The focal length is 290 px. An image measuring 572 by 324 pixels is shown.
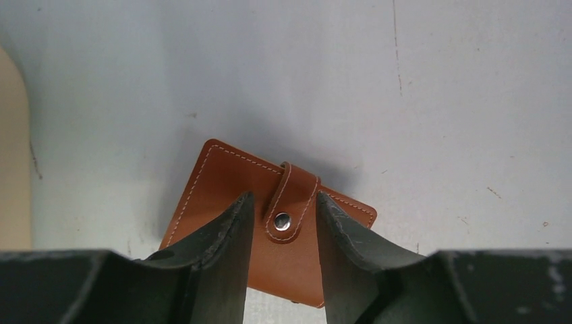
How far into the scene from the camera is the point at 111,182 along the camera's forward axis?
16.0cm

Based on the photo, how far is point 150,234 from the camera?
0.560 feet

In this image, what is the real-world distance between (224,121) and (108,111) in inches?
2.33

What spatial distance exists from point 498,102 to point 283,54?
0.14m

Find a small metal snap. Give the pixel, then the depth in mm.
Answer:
(282,217), 157 mm

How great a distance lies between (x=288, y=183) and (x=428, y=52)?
0.369 feet

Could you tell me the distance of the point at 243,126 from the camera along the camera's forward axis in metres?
0.16

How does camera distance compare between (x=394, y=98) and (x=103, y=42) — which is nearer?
(x=103, y=42)

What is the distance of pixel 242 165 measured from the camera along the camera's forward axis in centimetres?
15.2

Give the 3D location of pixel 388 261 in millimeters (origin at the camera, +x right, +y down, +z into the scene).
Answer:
(22, 22, 64)

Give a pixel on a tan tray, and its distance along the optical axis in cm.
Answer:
(12,149), 13.3 cm

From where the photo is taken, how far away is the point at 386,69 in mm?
168

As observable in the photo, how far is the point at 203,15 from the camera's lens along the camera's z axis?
146 millimetres

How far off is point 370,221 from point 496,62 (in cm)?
12.6

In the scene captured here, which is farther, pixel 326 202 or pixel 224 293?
pixel 326 202

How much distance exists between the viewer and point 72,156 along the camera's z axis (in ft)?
0.50

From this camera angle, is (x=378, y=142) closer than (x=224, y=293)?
No

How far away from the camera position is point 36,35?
0.449ft

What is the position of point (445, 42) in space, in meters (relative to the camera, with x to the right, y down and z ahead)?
(0.093, -0.071, 0.169)
